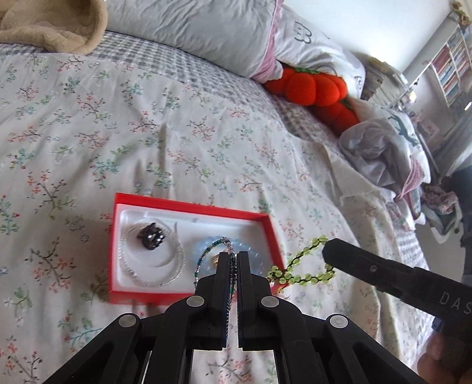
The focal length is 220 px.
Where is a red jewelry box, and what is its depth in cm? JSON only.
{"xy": [188, 207], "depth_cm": 21.8}
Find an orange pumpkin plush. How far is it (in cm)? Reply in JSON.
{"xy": [313, 87], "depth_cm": 69.6}
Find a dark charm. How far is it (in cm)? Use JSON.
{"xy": [151, 234], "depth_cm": 18.5}
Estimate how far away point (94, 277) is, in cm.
17.2
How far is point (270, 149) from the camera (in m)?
0.483
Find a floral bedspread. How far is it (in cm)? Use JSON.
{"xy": [177, 133], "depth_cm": 37.7}
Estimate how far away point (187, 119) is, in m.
0.398
